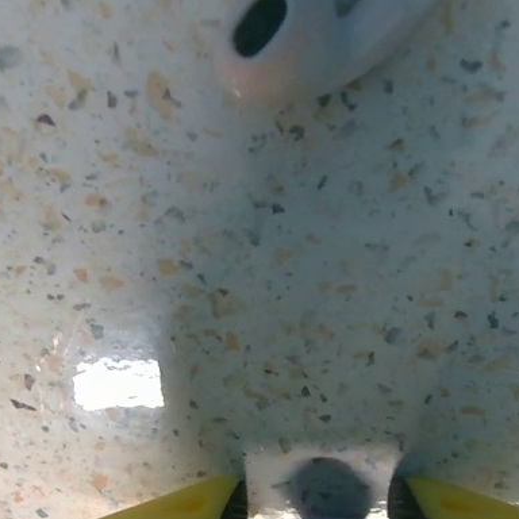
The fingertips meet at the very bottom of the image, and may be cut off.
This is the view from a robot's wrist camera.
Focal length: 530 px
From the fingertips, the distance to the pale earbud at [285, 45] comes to 2.9 inches.
